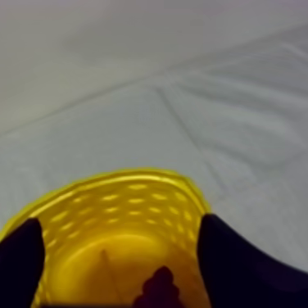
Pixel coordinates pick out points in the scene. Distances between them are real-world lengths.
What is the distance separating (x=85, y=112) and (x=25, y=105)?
0.274ft

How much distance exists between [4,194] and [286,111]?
0.40 m

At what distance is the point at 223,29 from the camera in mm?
461

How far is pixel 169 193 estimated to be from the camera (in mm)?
274

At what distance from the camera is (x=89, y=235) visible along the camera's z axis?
0.32 meters

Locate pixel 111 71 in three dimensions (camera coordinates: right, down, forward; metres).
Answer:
(-0.057, -0.115, 0.427)

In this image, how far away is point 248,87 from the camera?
447 mm

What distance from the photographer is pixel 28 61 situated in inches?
14.09

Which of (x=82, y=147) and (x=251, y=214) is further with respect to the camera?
(x=82, y=147)

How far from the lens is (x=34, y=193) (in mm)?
365

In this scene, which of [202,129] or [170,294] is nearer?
[170,294]

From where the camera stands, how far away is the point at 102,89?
1.445ft

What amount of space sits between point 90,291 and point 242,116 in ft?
0.95

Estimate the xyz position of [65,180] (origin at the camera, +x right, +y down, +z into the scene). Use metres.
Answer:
(-0.106, 0.032, 0.374)

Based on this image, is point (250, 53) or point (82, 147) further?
point (250, 53)

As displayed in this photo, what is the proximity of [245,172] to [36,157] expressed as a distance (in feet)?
0.86

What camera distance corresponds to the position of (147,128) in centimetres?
41.1
